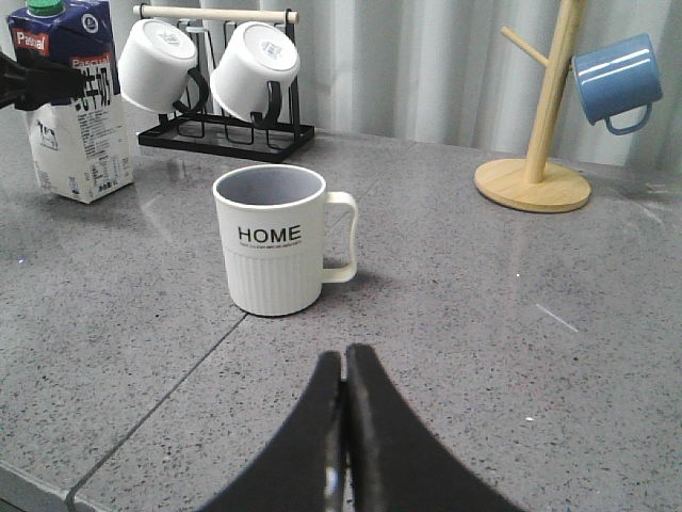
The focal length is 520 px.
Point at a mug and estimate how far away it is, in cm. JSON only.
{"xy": [266, 283], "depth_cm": 38.5}
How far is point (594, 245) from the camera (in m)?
0.507
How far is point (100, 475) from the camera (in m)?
0.284
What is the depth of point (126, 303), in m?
0.419
